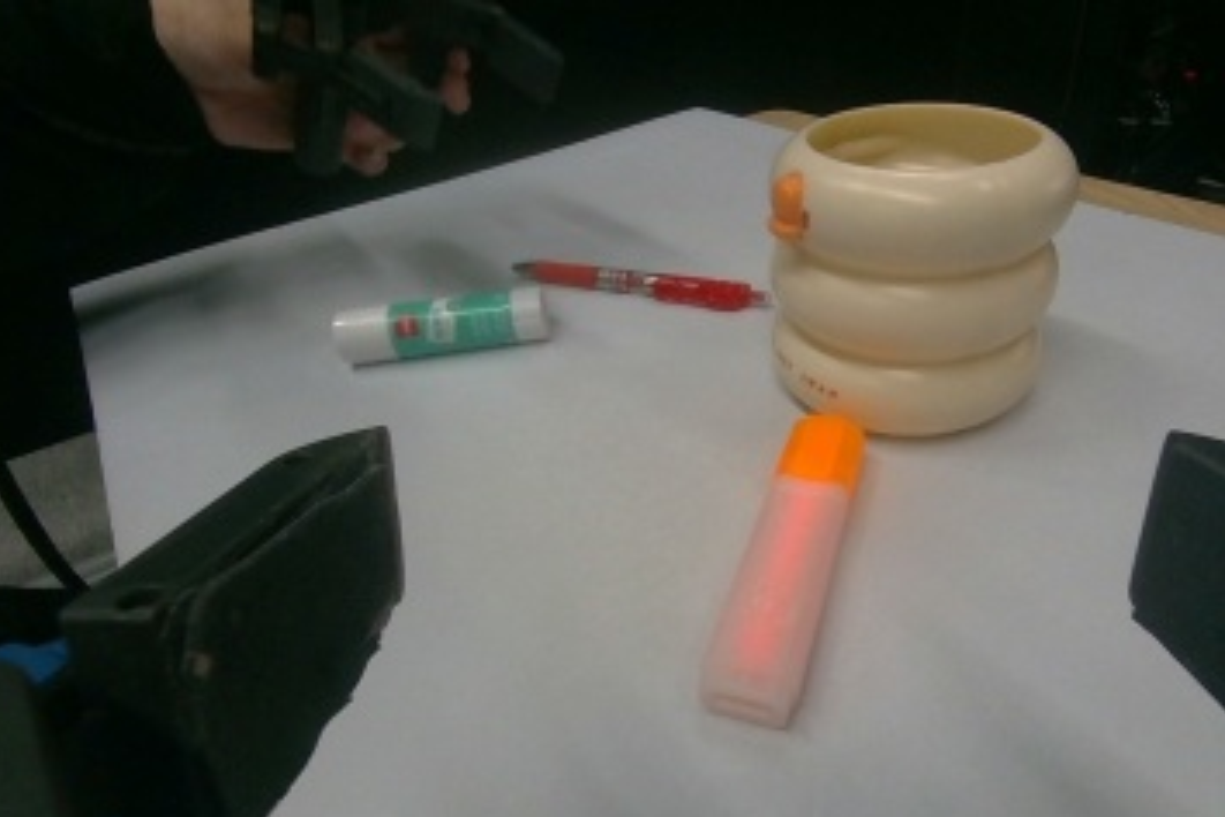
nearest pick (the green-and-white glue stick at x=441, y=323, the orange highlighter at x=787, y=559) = the orange highlighter
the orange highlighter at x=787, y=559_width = 1 inch
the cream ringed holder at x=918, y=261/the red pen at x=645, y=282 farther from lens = the red pen
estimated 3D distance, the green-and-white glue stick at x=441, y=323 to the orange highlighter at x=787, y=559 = 8 inches
